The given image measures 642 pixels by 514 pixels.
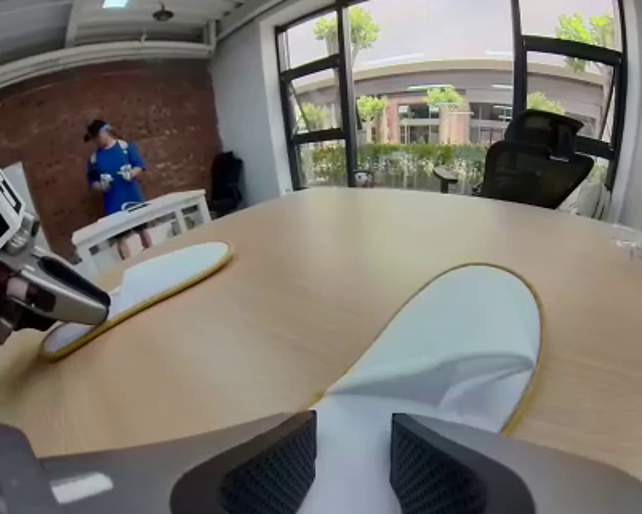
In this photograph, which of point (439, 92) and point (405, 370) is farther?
point (439, 92)

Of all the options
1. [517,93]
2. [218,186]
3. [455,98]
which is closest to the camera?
[517,93]

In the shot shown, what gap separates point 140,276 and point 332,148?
2.798 meters

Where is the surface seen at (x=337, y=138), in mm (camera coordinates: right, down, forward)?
(155, -1354, 2660)

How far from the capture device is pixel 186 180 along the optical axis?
3.142m

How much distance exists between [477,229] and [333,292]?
0.258 m

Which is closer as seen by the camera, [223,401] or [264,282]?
[223,401]

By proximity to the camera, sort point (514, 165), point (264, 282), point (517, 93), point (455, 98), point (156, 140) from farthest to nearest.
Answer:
point (156, 140)
point (455, 98)
point (517, 93)
point (514, 165)
point (264, 282)

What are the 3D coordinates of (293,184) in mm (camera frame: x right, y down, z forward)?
(-373, -969, 3256)

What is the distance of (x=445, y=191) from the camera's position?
1.193 m

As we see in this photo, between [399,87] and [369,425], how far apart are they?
2807 mm

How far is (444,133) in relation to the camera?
80.96 inches

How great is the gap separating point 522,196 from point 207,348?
116.5cm

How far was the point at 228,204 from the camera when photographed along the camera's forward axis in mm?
3224

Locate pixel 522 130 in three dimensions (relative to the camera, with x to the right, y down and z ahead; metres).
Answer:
(0.708, -0.498, 0.662)

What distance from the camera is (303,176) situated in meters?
3.196

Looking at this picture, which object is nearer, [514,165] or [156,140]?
[514,165]

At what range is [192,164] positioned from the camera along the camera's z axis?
10.401 feet

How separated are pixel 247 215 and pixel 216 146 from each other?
349.7cm

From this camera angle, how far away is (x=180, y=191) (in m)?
3.102

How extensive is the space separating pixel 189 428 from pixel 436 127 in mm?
2675

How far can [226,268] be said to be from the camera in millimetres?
295

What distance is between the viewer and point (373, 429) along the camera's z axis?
9.5 centimetres
